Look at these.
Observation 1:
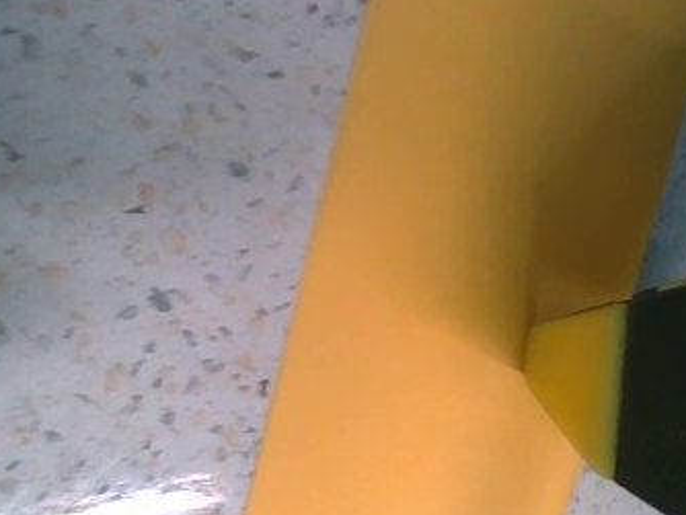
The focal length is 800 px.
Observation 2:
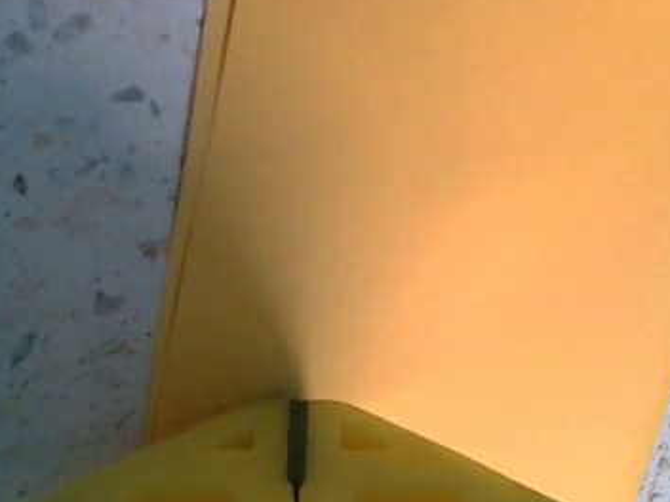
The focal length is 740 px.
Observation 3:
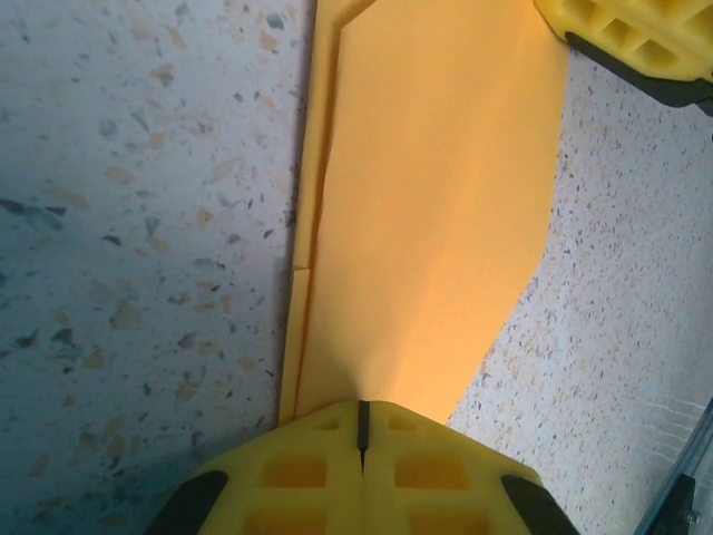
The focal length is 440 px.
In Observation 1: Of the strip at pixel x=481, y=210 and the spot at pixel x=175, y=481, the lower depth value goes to the spot at pixel x=175, y=481.
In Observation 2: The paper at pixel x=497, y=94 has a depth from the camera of 9 centimeters.
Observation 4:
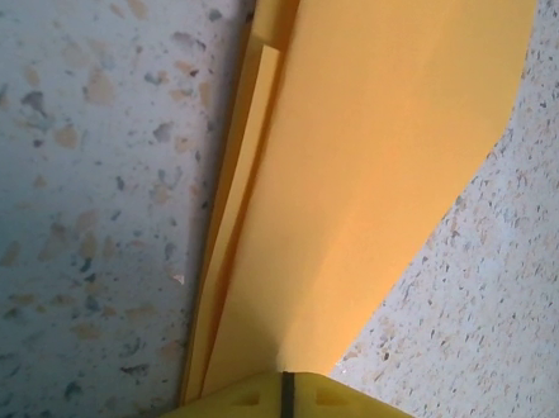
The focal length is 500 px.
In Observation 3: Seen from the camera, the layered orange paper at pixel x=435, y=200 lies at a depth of 10 centimeters.
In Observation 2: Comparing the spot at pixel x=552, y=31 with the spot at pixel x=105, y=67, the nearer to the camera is the spot at pixel x=105, y=67.
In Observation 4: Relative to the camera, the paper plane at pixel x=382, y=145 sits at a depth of 10 centimeters.
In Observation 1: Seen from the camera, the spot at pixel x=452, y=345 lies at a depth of 18 centimeters.
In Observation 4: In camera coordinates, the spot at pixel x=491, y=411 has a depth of 19 centimeters.
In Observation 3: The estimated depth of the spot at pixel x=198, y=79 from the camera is 6 centimeters.
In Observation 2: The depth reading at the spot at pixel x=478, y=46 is 9 centimeters.
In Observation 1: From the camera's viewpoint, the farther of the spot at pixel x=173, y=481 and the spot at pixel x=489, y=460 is the spot at pixel x=489, y=460.
